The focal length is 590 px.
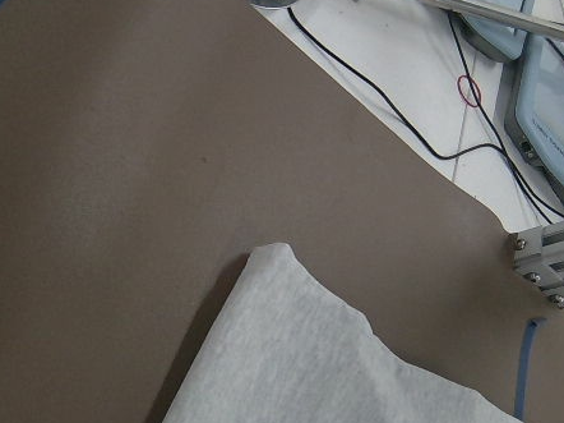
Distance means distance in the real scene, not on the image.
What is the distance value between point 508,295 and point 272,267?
8.84 inches

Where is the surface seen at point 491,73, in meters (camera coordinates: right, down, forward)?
(0.263, -0.172, 0.769)

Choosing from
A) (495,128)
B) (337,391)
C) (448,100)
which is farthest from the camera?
(495,128)

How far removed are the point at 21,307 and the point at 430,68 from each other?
56.4 cm

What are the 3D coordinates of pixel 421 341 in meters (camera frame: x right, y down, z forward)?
(0.087, 0.082, 0.371)

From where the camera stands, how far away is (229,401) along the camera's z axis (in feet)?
0.878

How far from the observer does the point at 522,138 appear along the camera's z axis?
732 mm

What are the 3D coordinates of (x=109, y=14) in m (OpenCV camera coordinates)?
(-0.087, -0.098, 0.301)

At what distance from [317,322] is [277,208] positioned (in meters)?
0.067

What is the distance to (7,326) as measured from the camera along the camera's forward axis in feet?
0.733

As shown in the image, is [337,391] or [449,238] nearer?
[337,391]

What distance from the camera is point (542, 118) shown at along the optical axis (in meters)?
0.750

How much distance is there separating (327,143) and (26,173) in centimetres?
18.6

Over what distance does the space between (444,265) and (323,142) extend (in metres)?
0.121

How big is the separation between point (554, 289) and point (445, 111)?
0.279 m

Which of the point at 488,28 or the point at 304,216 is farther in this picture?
the point at 488,28

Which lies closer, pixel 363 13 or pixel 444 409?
pixel 444 409

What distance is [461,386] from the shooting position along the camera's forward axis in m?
0.363

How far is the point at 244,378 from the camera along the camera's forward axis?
10.94 inches

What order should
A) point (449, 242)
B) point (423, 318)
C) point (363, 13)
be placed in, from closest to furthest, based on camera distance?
point (423, 318) < point (449, 242) < point (363, 13)

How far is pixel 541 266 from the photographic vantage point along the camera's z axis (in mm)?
438

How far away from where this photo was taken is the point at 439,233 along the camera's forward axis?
41.4 cm

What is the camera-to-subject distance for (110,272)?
10.12 inches
